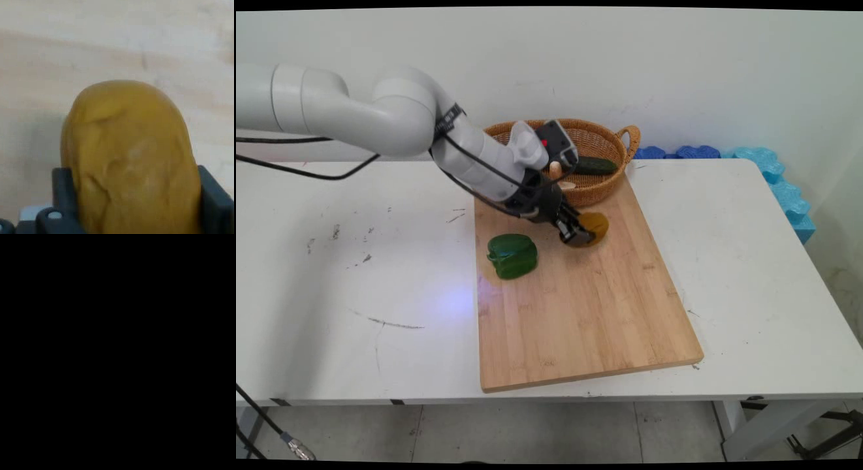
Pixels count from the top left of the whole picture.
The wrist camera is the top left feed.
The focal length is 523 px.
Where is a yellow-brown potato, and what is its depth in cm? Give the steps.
Pixel: (127, 128)
Edges: (75, 186), (198, 172)
Apparent size = √((198 - 75)² + (186 - 172)²) = 124 px
Real size ≈ 4.0 cm
Depth = focal length · real size / apparent size = 523 · 4.0 / 124 = 16.9 cm
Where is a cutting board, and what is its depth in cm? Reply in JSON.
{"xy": [28, 59], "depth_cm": 29.1}
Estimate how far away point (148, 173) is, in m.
0.166
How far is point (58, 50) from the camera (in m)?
0.293
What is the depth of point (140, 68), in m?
0.288
